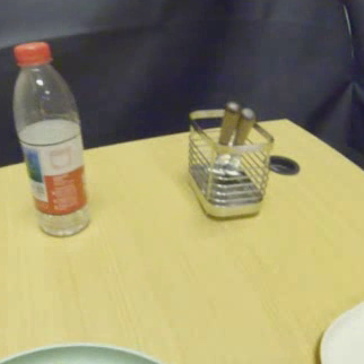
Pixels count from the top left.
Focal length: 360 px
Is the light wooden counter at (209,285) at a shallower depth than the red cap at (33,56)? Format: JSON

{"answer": false}

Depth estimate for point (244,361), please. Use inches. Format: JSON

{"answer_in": 10.5}

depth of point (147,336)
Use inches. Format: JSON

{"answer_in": 11.1}

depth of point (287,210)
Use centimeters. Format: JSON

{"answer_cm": 47.6}

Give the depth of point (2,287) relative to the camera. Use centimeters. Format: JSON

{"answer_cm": 31.1}

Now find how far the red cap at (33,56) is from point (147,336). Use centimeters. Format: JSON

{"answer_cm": 29.6}

